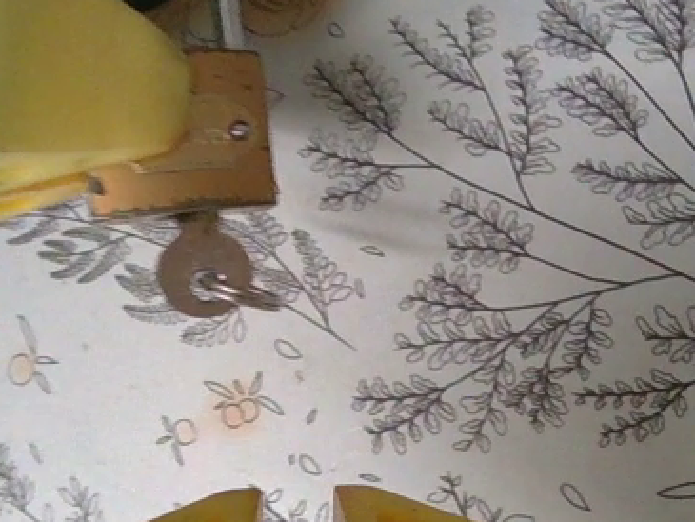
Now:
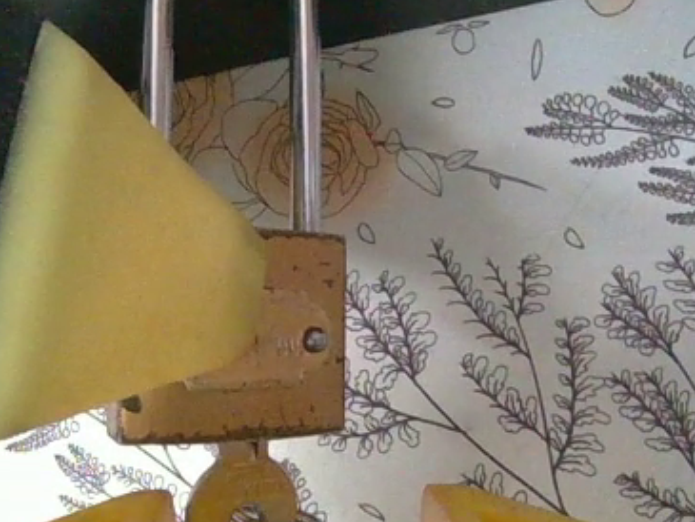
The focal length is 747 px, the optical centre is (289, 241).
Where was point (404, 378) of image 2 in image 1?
[383, 136]
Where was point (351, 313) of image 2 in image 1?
[332, 97]
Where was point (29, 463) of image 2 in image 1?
[96, 289]
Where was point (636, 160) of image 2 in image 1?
out of view
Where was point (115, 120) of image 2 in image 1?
moved
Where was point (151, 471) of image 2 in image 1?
hidden
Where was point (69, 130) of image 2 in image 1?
moved
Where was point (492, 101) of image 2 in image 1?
out of view
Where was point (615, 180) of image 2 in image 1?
out of view
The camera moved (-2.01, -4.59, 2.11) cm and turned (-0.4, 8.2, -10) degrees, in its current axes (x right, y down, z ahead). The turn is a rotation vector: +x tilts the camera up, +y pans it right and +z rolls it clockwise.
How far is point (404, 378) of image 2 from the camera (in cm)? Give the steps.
In image 1: (383, 136)
Lens distortion: small
Corrected for the turn = (383, 136) rotated by (0.4, -8.2, 10) degrees = (293, 140)
Disparity in y = 140 - 378 = -238 px
Pixels from centre = 140 - 241 = -101 px
Depth = (focal length × move down - pixels from centre × move ahead) / disparity = (747 × (-4.59) - (-101) × 2.11) / (-238) = (-3428.73 - (-213.11)) / (-238) = -3215.62 / (-238) = 13.5 cm
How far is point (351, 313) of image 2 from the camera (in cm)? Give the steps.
In image 1: (332, 97)
Lens distortion: small
Corrected for the turn = (332, 97) rotated by (0.4, -8.2, 10) degrees = (250, 92)
Disparity in y = 92 - 313 = -221 px
Pixels from centre = 92 - 241 = -149 px
Depth = (focal length × move down - pixels from centre × move ahead) / disparity = (747 × (-4.59) - (-149) × 2.11) / (-221) = (-3428.73 - (-314.39)) / (-221) = -3114.34 / (-221) = 14.1 cm
